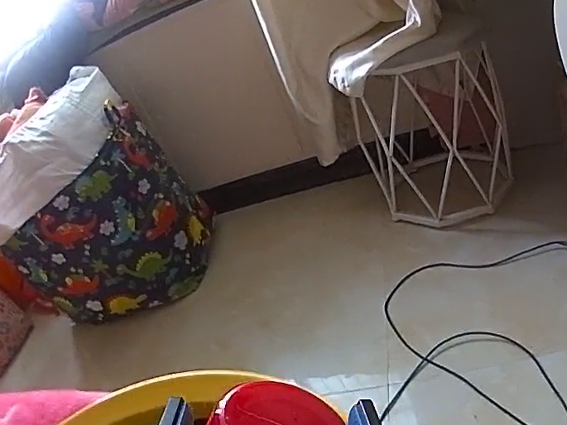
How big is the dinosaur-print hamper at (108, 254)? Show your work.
Physical span ≈ 49.1 cm
Opposite edges: (65, 311), (174, 169)
Span in the image = √((174 − 65)² + (311 − 169)²) = 179 px
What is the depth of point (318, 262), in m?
1.234
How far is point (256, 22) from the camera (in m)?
1.181
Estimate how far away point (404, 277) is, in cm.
107.2
